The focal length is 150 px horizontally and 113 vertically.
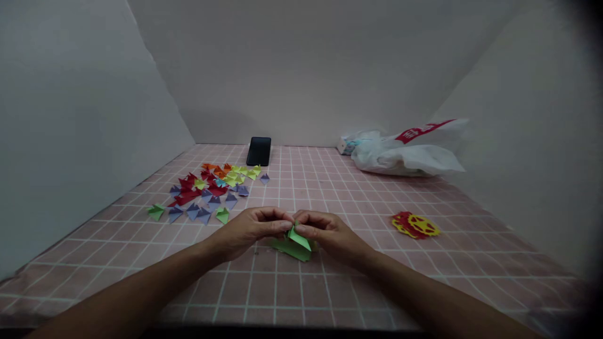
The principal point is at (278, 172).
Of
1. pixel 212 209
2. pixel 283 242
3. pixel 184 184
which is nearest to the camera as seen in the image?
pixel 283 242

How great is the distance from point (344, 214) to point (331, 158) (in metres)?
0.316

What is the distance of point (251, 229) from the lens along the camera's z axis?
7.89 inches

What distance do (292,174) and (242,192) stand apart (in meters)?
0.180

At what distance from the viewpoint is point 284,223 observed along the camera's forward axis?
217 mm

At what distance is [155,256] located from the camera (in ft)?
0.860

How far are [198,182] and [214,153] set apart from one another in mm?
207

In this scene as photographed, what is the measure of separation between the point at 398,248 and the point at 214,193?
43.6cm

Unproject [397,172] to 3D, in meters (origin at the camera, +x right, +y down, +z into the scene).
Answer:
(0.381, 0.001, 0.469)

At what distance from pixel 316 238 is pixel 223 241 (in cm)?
12.7

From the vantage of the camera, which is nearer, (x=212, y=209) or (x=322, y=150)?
(x=212, y=209)

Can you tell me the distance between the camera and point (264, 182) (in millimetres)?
440

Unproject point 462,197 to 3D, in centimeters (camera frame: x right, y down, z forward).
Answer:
(52.0, 9.2, 41.2)

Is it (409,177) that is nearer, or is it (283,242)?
(283,242)

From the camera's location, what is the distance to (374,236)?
30.6cm

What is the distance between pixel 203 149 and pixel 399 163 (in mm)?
712

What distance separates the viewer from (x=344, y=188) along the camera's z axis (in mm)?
428

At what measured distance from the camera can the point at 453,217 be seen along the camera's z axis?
35.2cm

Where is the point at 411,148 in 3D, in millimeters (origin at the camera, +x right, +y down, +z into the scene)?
(377, -88, 414)

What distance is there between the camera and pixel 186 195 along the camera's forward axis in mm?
384

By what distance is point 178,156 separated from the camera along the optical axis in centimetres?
56.2

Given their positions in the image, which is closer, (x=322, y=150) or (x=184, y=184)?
(x=184, y=184)

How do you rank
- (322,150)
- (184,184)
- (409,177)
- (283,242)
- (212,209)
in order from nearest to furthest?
(283,242) → (212,209) → (184,184) → (409,177) → (322,150)
